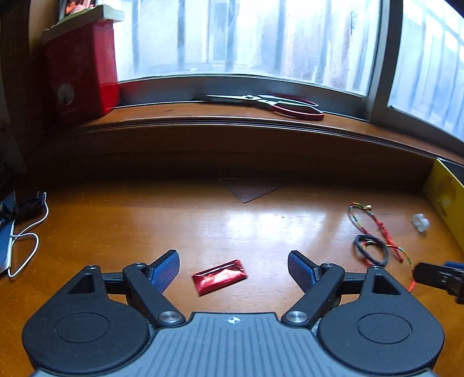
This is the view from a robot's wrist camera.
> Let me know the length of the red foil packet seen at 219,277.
57 mm
